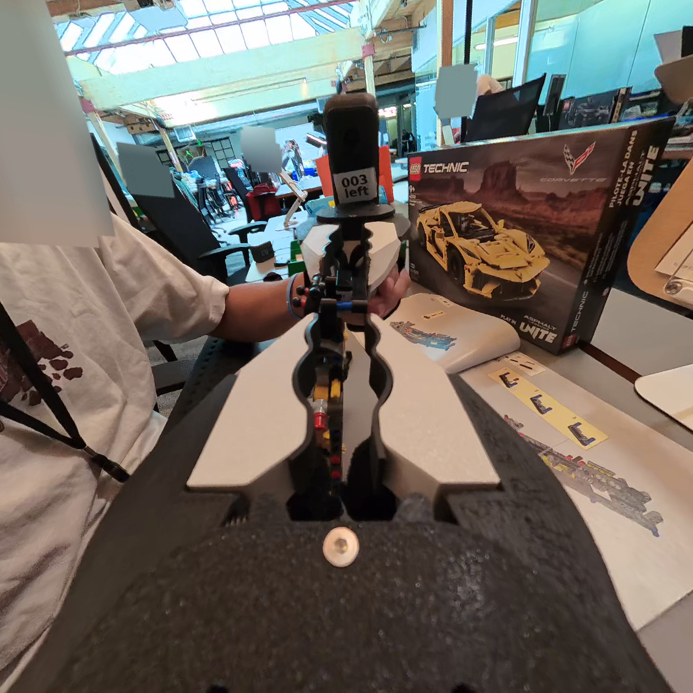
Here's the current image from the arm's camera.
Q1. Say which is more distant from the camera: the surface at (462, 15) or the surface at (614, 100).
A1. surface at (462, 15)

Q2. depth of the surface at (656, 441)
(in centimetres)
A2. 28.6

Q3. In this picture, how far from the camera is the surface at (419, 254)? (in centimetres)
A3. 64.2

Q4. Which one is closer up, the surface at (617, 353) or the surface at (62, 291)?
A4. surface at (62, 291)

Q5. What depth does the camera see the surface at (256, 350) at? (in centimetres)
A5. 54.5

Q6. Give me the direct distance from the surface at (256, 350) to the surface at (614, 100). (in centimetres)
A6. 227.3

